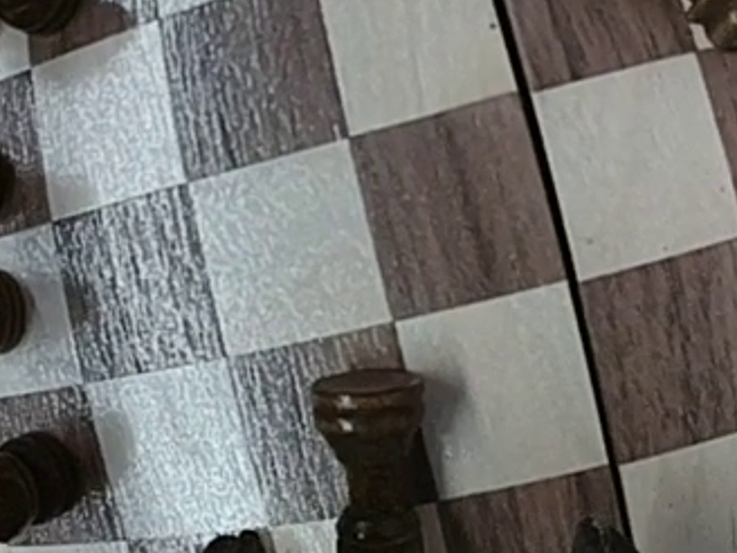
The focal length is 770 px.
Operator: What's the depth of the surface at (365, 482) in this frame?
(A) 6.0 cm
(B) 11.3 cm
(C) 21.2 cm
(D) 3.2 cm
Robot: (B)
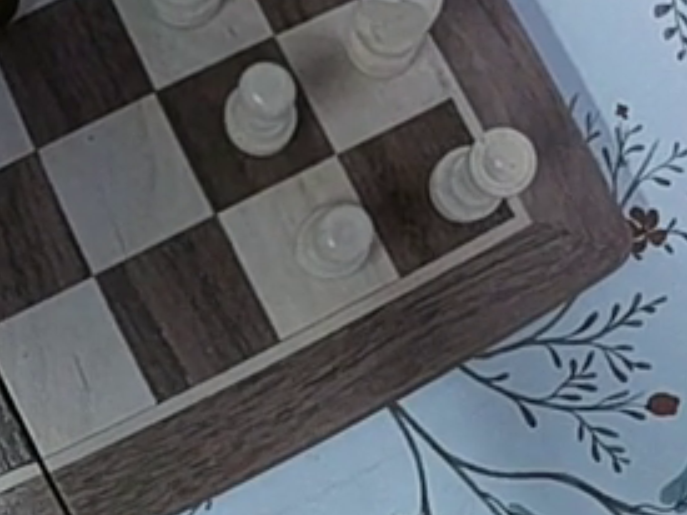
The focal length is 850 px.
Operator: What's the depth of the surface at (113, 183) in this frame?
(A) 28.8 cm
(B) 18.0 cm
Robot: (B)
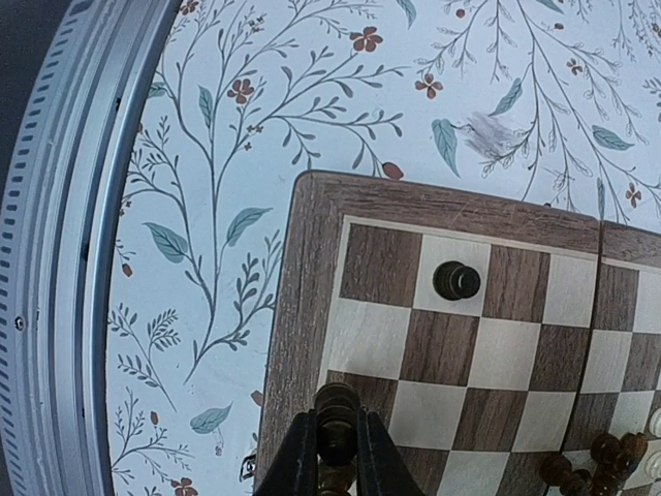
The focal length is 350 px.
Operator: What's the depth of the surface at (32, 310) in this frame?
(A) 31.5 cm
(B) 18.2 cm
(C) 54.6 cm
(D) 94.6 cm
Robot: (B)
